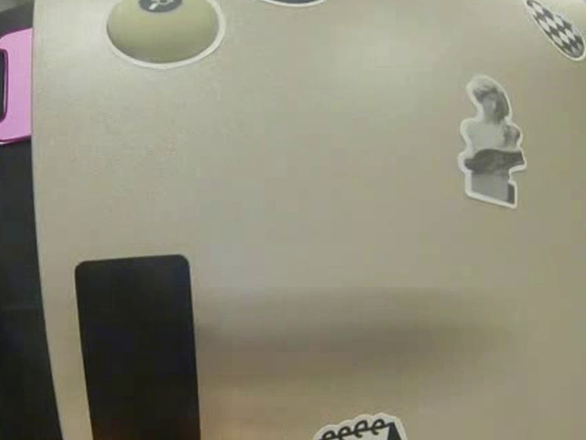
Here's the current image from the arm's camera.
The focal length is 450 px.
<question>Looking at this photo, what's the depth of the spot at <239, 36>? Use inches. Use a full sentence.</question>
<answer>The camera sees the spot at <239, 36> at a depth of 6.4 in.</answer>
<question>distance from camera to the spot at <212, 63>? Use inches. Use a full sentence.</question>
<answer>From where the picture was taken, the spot at <212, 63> is about 6.3 in away.</answer>
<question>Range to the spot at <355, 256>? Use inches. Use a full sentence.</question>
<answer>Along the camera's viewing axis, the spot at <355, 256> is 6.1 in out.</answer>
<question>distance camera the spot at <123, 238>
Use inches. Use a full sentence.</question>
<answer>The distance between the lens and the spot at <123, 238> is 5.6 in.</answer>
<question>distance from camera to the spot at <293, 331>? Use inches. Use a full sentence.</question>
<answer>The distance from the camera to the spot at <293, 331> is 5.8 in.</answer>
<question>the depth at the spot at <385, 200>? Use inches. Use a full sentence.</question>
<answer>Seen from the camera, the spot at <385, 200> lies at a depth of 6.3 in.</answer>
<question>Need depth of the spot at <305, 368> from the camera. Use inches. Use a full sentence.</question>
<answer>In camera coordinates, the spot at <305, 368> has a depth of 5.7 in.</answer>
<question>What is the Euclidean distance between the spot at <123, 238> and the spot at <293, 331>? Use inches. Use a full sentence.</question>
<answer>Going straight from the spot at <123, 238> to the spot at <293, 331> covers 2.7 in.</answer>
